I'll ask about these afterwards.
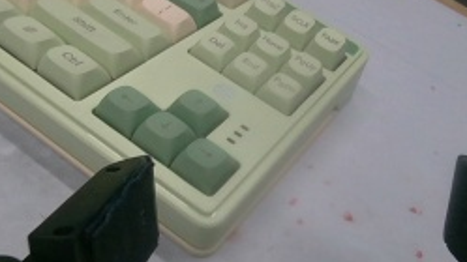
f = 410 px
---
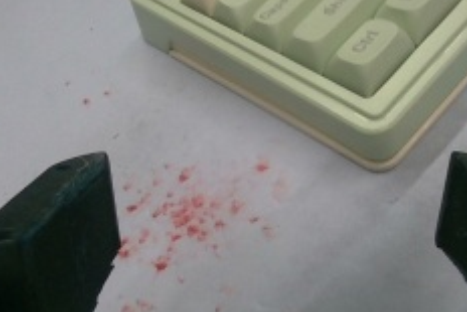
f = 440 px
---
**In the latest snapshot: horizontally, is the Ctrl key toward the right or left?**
right

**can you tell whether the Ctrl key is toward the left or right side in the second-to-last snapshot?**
left

